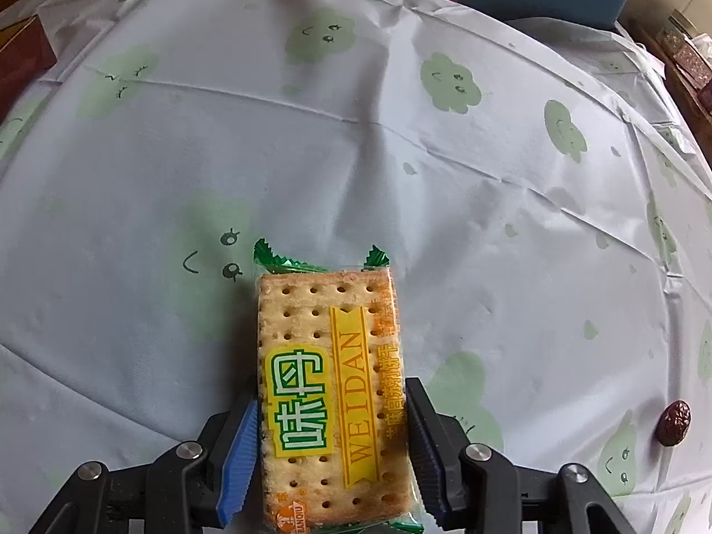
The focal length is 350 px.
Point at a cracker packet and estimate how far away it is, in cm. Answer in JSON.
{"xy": [335, 447], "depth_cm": 9.4}
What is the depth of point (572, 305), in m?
0.150
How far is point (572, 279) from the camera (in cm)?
15.5
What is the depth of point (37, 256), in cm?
12.0
